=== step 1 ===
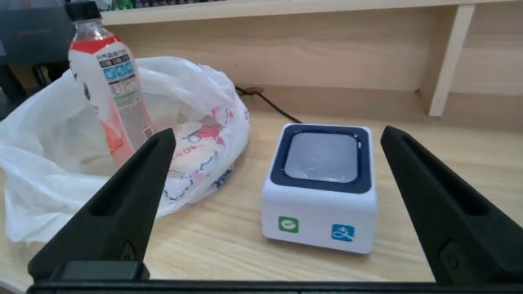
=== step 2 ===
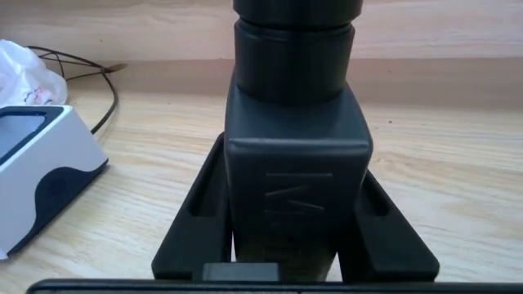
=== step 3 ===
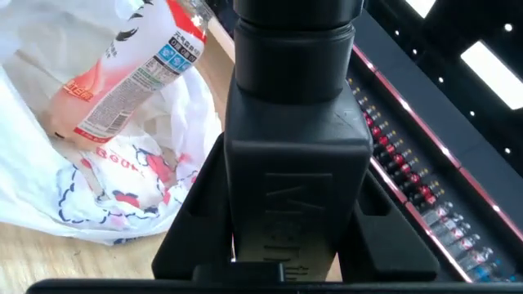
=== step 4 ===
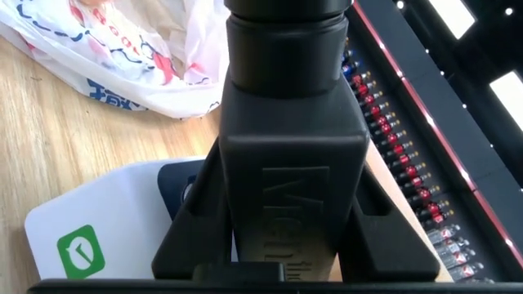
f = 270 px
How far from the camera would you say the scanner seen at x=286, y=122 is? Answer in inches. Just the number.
2.4
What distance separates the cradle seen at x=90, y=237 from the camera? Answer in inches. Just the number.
3.9
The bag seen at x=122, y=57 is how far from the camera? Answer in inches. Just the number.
6.3
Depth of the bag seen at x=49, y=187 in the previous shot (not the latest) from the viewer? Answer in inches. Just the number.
7.6
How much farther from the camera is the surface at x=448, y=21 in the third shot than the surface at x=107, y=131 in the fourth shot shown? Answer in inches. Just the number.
92.2
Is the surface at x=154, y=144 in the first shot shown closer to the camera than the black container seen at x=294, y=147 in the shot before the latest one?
no
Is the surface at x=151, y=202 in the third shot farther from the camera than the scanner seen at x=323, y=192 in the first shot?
yes
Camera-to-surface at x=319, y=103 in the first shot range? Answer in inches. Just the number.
19.0
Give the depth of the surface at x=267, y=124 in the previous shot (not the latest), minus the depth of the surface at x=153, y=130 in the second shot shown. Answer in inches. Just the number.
-9.5
